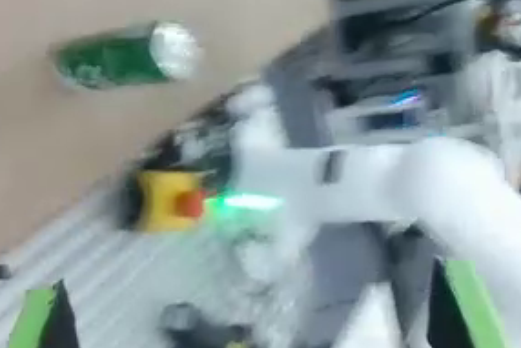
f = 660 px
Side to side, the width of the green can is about 4.7 cm.
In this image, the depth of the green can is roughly 52.3 cm.
